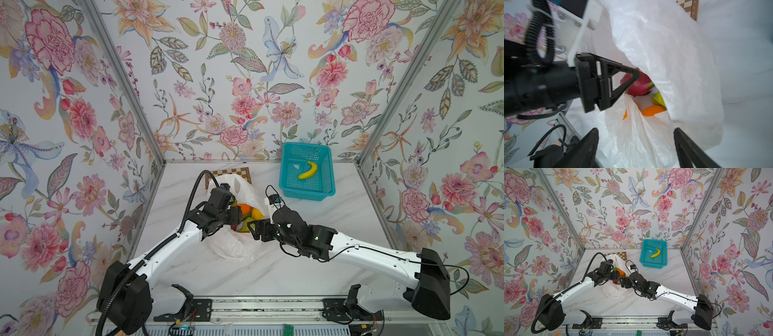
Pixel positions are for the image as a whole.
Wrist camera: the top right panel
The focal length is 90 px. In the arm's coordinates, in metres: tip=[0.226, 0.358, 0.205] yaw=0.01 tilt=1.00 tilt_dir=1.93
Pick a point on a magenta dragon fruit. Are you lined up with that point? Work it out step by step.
Magenta dragon fruit: pixel (640, 86)
Where the gripper would land, going straight down: (669, 129)
Gap right in the picture ≈ -0.053 m
Gap up in the picture ≈ 0.109 m
Picture right, in the arm's axes = (cos(yaw), sin(yaw)) = (cos(0.01), sin(0.01)) = (1.000, 0.010)
Picture up, in the arm's axes = (-sin(yaw), cos(yaw)) = (-0.010, 1.000)
Move = gap right · picture right + gap up · picture up = -0.053 · (1.000, 0.010) + 0.109 · (-0.010, 1.000) = (-0.054, 0.108) m
New position = tip + move = (0.226, 0.358) + (-0.054, 0.108) = (0.172, 0.466) m
Length of the move = √((-0.054)² + 0.108²) = 0.121 m
Lined up (within 0.02 m)? 0.121 ≥ 0.02, so no
